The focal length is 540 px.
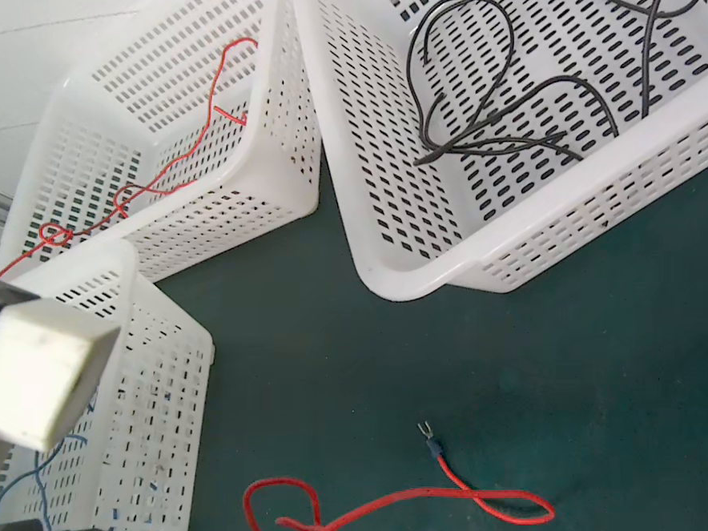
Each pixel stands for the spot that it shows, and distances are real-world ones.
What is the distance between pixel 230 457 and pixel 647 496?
1.059 feet

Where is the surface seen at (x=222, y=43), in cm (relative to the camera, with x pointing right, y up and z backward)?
(-12.5, 21.2, -62.3)

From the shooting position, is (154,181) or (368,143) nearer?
(368,143)

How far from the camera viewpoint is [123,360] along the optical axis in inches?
16.13

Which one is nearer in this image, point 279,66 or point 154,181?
point 279,66

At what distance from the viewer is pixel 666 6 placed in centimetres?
33.7

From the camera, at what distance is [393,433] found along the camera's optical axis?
358 millimetres

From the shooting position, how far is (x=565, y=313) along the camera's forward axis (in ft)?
1.010

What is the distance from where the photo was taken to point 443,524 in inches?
12.17

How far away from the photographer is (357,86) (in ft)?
1.313

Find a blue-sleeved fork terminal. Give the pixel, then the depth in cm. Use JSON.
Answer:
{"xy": [432, 448], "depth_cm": 33.1}

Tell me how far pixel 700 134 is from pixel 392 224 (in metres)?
0.167

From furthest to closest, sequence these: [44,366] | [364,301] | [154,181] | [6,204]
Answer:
[6,204]
[154,181]
[364,301]
[44,366]

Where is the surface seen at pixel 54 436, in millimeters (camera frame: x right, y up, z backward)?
(-71, -40, -151)

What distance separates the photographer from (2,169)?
87.6 centimetres

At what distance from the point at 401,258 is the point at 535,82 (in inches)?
7.35

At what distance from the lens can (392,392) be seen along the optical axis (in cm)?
37.1

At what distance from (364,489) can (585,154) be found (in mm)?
253
